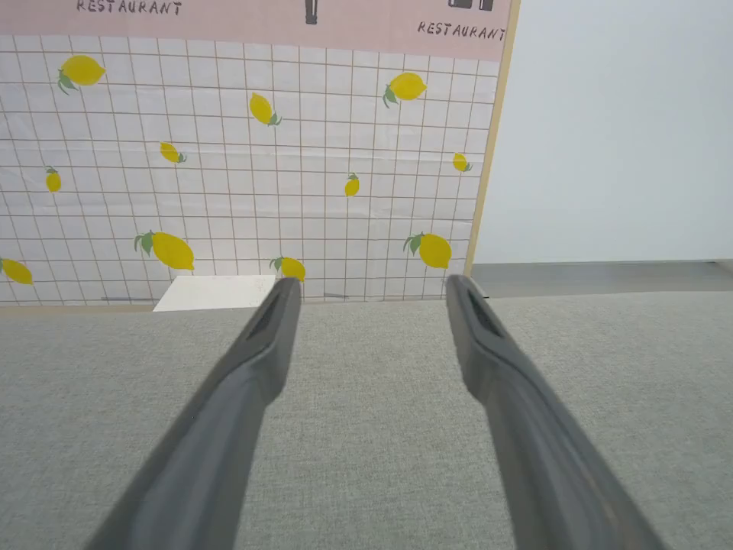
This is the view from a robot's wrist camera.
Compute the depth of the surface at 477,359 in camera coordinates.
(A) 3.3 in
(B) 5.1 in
A
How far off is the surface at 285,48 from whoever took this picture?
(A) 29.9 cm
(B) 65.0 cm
B
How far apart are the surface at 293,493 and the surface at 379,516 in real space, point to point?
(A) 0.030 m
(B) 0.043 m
B
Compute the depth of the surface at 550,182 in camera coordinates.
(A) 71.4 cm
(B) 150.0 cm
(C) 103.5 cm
C
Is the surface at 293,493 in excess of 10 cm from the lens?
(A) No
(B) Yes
B
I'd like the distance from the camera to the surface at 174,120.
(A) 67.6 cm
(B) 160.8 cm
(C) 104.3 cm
A
